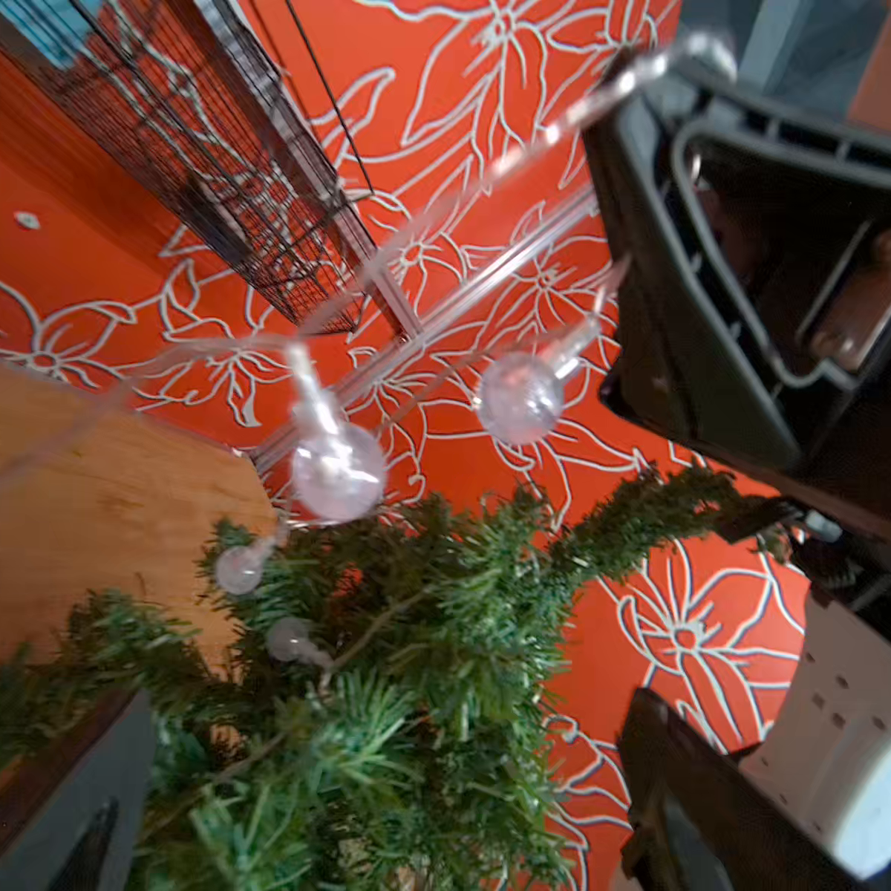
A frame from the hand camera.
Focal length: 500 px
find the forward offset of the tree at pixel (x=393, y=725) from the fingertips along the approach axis 0.058 meters in the pointing direction.
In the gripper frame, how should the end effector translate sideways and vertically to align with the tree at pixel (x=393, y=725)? The gripper should go 0.001 meters to the right and 0.089 meters down.
